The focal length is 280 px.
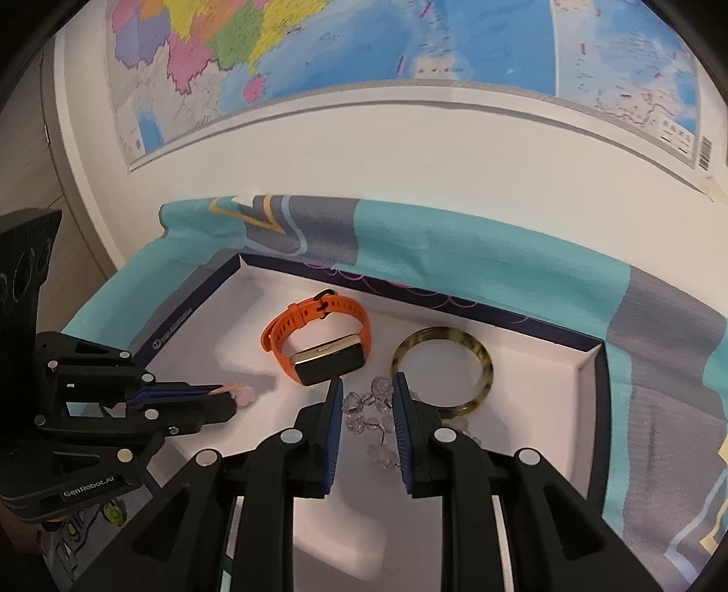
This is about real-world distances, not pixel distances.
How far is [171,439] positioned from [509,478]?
194mm

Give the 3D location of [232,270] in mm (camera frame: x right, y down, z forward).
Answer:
(-122, -41, 232)

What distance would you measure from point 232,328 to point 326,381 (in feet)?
0.320

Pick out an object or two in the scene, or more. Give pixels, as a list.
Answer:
- watch (318, 346)
- bangle (443, 369)
- map (318, 46)
- clear crystal bead bracelet (368, 410)

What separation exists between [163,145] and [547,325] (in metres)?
0.571

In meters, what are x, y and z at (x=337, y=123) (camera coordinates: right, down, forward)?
(-0.025, -0.171, 0.206)

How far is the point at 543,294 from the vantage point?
0.651ft

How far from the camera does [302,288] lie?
219 millimetres

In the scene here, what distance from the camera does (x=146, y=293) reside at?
0.880ft

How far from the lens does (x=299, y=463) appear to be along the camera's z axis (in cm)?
7.1

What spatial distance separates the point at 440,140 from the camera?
182 millimetres

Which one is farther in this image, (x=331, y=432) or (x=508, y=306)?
(x=508, y=306)

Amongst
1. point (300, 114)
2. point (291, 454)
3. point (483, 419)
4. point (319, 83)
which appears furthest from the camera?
point (300, 114)

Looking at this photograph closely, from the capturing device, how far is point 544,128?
0.135 meters

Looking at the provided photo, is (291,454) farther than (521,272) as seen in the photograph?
No

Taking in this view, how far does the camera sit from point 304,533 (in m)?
0.105

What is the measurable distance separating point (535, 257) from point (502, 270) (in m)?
0.031

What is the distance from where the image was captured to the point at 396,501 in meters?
0.114
